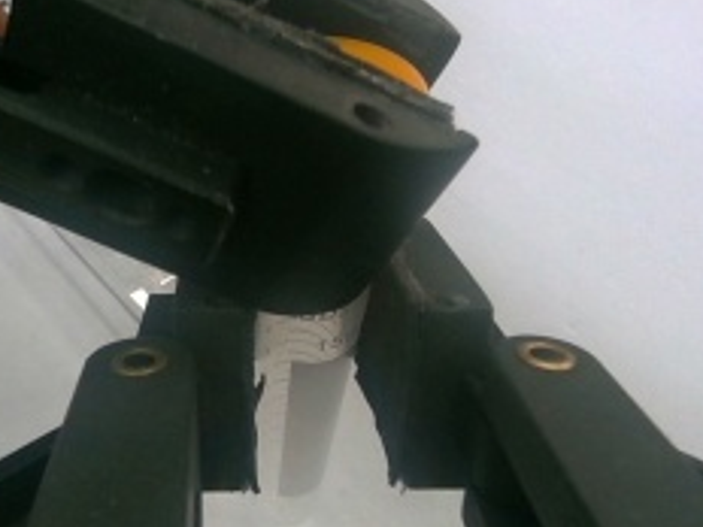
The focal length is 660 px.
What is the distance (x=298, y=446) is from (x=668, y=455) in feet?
0.229

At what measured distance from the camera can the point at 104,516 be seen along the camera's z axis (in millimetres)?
55

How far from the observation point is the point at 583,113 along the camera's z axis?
0.297 metres

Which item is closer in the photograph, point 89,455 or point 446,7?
point 89,455

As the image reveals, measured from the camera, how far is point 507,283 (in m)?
0.231

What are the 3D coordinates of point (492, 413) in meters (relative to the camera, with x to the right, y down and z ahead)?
(0.017, 0.018, 0.084)

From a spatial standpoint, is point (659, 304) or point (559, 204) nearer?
point (659, 304)

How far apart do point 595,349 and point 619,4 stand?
0.728ft

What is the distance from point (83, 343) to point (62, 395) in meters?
0.018

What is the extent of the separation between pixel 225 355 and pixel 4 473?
0.030m

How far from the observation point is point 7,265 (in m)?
0.210

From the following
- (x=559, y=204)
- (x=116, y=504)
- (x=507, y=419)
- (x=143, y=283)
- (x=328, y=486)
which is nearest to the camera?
(x=116, y=504)

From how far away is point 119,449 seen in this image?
63mm

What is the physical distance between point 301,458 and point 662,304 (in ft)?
0.508

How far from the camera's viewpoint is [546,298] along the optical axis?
0.753ft

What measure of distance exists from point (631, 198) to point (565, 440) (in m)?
0.216

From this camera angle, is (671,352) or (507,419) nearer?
(507,419)

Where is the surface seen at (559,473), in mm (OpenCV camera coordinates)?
(20, 21, 67)

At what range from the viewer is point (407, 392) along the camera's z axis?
0.294 ft

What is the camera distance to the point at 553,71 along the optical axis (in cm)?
31.6

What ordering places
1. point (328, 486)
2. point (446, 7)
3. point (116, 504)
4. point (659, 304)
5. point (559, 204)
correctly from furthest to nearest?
1. point (446, 7)
2. point (559, 204)
3. point (659, 304)
4. point (328, 486)
5. point (116, 504)

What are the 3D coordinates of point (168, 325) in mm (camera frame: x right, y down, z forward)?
(-26, 9, 90)

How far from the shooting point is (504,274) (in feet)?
0.767
